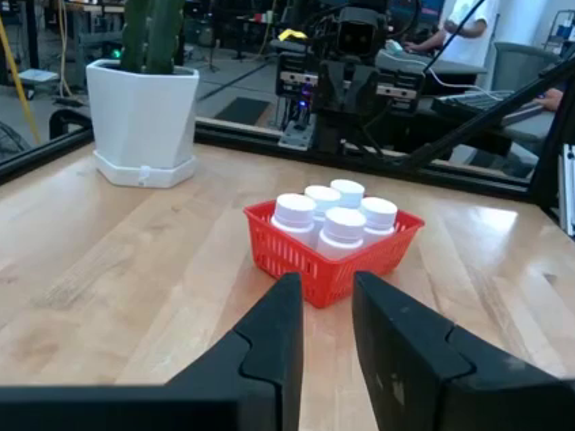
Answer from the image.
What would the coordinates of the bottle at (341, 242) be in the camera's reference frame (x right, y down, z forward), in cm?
(5.0, 3.0, 38.1)

